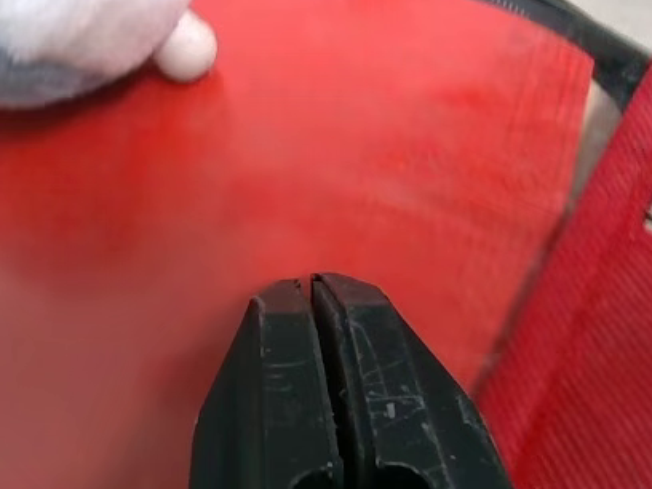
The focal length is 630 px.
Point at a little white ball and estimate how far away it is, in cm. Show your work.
Pixel: (187, 56)
Endpoints: (169, 79), (208, 26)
Size in the image = √((208 − 169)² + (79 − 26)²) = 66 px
Physical size ≈ 1.4 cm
Depth = focal length × physical size ÷ size in the image = 630 × 1.4 ÷ 66 = 13.4 cm
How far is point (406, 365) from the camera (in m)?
0.071
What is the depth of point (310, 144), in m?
0.126
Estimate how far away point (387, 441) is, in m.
0.062
